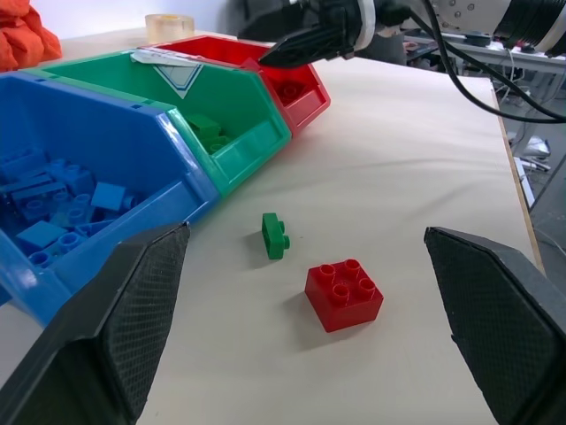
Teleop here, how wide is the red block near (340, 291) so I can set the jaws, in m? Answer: 0.04
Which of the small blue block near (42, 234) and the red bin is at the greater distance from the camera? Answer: red bin
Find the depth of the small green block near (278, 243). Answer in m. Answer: 0.22
